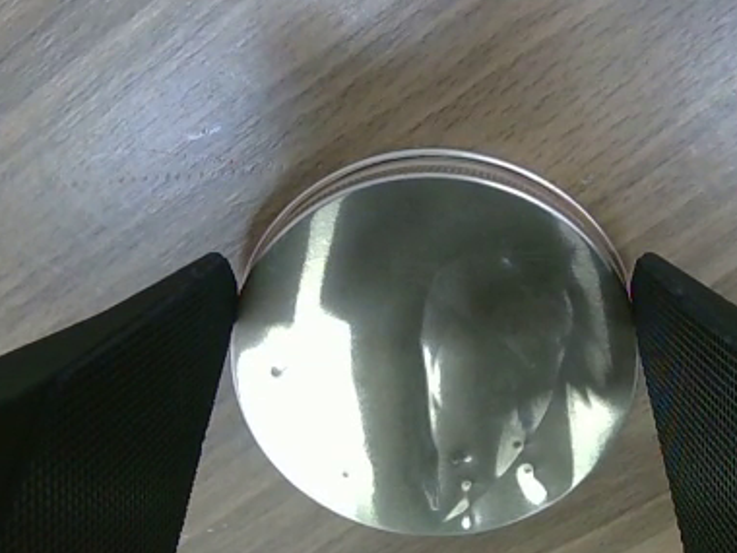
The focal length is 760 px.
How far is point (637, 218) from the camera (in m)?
0.15
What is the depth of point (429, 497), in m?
0.16
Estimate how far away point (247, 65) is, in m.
0.15
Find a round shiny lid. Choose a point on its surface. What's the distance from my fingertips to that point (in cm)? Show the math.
Where the fingertips would meet: pixel (428, 269), depth ≈ 14.9 cm
Round shiny lid: pixel (433, 369), depth ≈ 14.7 cm
Forward = object depth − fingertip depth = 14.7 − 14.9 = -0.2 cm
Right of the fingertips ≈ 0.1 cm
Down from the fingertips ≈ 1.9 cm
Distance = √(forward² + right² + down²) = √((-0.2)² + 0.1² + 1.9²) = 1.9 cm
